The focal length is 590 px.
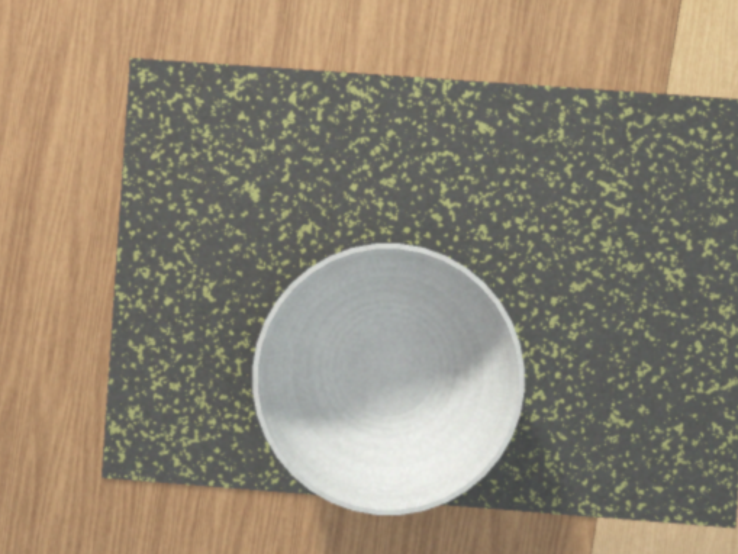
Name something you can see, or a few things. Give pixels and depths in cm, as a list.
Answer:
- bowl (387, 379): 39.9 cm

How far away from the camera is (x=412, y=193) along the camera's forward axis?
0.403 m

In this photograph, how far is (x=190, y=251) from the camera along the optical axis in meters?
0.408

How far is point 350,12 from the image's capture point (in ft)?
1.335

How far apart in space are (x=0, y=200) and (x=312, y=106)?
0.227 m

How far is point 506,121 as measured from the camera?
40.2cm

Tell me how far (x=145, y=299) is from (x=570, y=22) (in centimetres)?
34.7

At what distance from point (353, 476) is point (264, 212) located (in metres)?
0.185

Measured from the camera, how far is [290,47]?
0.408m

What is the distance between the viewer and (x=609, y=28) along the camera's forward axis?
40.1 cm

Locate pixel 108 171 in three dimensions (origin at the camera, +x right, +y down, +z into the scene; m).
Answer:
(-0.181, -0.073, 0.412)

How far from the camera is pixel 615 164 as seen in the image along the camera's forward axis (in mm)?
399

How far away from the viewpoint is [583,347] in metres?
0.399

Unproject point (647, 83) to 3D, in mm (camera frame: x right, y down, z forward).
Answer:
(189, -132, 400)
